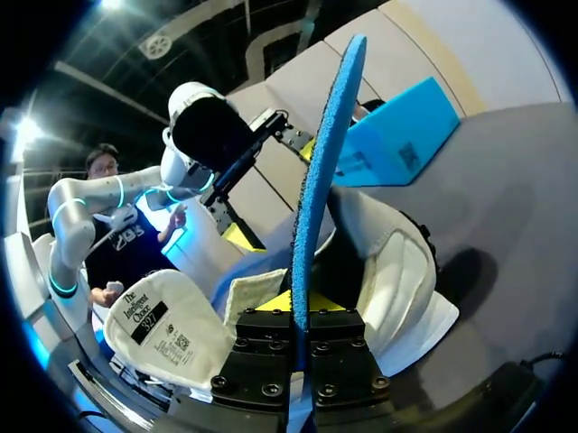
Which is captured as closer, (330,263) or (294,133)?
(330,263)

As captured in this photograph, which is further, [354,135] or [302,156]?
[354,135]

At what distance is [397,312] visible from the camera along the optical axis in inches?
3.62

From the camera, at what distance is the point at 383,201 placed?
32.7cm

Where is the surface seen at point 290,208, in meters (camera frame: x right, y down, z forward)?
(-0.096, -0.114, 1.659)

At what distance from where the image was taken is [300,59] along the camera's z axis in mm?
1439

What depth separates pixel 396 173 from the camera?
310mm

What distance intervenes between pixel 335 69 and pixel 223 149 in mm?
1991

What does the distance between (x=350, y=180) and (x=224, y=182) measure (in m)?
0.395

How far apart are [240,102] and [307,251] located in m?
1.909

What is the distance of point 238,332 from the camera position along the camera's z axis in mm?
65

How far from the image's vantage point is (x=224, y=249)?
1.874m

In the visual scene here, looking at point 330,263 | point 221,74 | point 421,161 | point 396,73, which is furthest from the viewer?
point 221,74

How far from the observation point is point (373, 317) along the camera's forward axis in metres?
0.090

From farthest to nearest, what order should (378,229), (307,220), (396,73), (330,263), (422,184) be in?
(396,73), (422,184), (330,263), (378,229), (307,220)

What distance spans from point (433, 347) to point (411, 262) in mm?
71

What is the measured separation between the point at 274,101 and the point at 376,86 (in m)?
1.054

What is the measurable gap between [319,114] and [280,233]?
4.920 ft

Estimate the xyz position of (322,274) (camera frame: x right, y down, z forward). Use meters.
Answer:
(0.015, 0.038, 0.131)

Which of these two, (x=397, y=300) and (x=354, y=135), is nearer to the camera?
(x=397, y=300)

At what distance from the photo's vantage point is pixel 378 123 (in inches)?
10.75

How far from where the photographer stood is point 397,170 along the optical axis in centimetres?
30.2

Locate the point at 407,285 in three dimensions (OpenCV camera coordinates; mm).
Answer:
(64, 38, 97)
